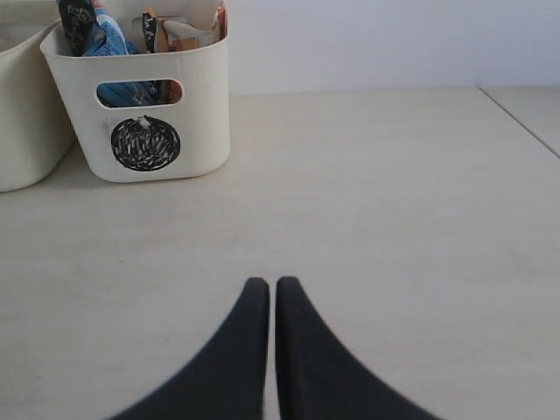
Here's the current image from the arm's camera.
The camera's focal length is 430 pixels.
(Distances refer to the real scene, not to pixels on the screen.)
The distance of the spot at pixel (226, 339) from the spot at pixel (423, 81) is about 665 mm.
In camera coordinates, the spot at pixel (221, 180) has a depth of 475 mm.
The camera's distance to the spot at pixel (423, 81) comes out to 673 mm.
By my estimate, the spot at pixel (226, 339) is 83 mm from the camera.
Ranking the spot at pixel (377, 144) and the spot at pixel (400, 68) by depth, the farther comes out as the spot at pixel (400, 68).
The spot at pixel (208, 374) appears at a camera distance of 71 mm.
